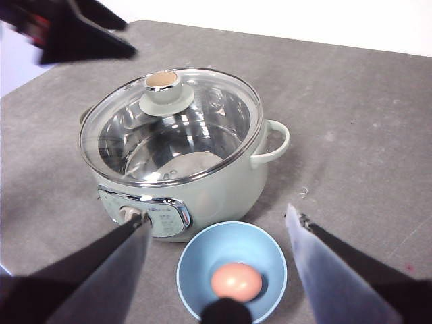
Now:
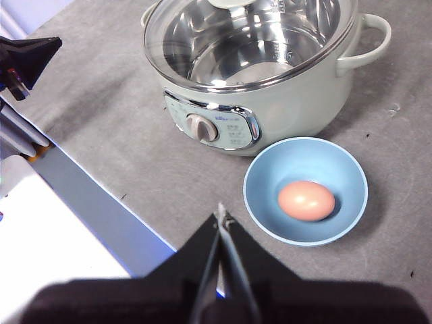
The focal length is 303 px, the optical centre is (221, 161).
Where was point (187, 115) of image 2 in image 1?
[121, 207]
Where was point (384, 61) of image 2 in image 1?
[292, 151]
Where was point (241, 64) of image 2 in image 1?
[173, 155]
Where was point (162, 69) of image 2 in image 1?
[97, 166]
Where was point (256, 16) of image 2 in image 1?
[183, 116]
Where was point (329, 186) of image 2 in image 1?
[256, 266]
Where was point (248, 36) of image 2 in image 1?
[178, 132]
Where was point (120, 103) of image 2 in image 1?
[51, 194]
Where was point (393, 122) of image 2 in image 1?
[304, 203]
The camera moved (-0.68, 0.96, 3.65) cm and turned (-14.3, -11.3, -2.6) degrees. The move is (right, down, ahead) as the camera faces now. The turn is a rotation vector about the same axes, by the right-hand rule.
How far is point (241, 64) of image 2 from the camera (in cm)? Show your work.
Match in image 1: (173, 155)
Lens distortion: small
Without the rotation = (173, 155) rotated by (14.3, 11.3, 2.6) degrees = (235, 77)
Disparity in y = 77 − 64 = 13 px
Pixels from centre = 77 − 161 = -84 px
Depth = (focal length × move down − pixels from centre × move ahead) / disparity = (303 × 0.96 − (-84) × 3.65) / 13 = (290.88 − (-306.6)) / 13 = 597.48 / 13 = 46.0 cm
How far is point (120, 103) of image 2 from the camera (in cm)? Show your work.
Match in image 1: (51, 194)
Lens distortion: small
Without the rotation = (51, 194) rotated by (14.3, 11.3, 2.6) degrees = (122, 112)
Disparity in y = 112 − 103 = 9 px, too small to triangulate
Depth ≈ 52.0 cm
